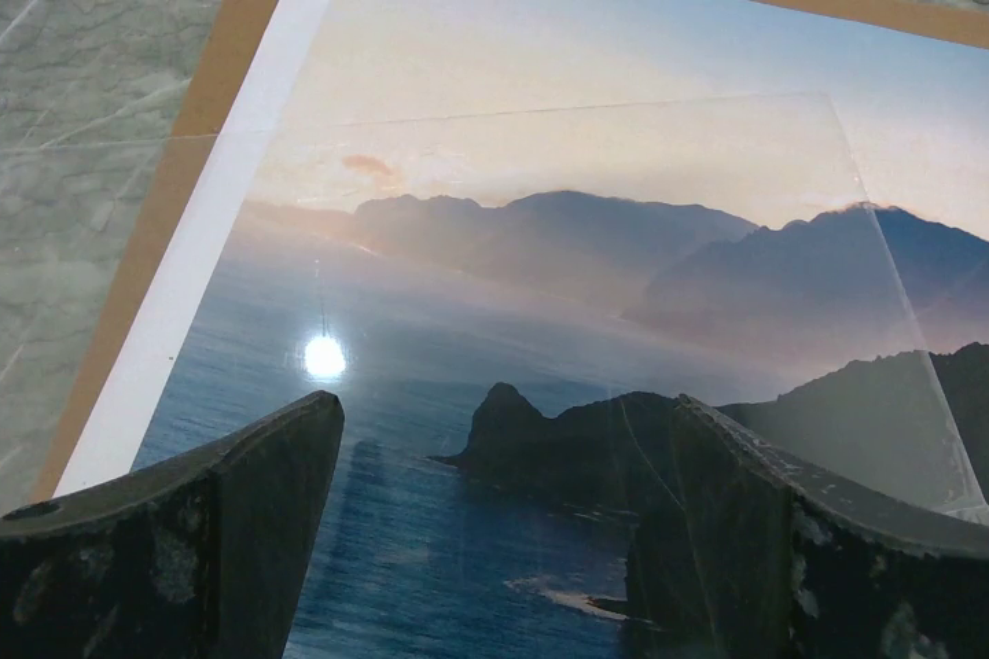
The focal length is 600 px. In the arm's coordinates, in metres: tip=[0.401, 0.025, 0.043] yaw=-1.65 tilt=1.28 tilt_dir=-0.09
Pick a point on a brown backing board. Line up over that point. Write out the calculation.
Brown backing board: at (166, 199)
Where the gripper would land: (500, 427)
Offset right in the image ≈ -0.112 m
Offset up in the image ≈ 0.071 m
Image right, in the arm's axes = (cos(yaw), sin(yaw)) = (cos(-1.65), sin(-1.65)) = (-0.079, -0.997)
Image up, in the arm's axes = (-sin(yaw), cos(yaw)) = (0.997, -0.079)
Move = offset right × image right + offset up × image up = -0.112 × (-0.079, -0.997) + 0.071 × (0.997, -0.079) = (0.080, 0.106) m
Target = tip + move = (0.401, 0.025) + (0.080, 0.106) = (0.481, 0.131) m
Distance to move = √(0.080² + 0.106²) = 0.133 m
Lined up before the move (within 0.02 m)? 0.133 ≥ 0.02, so no
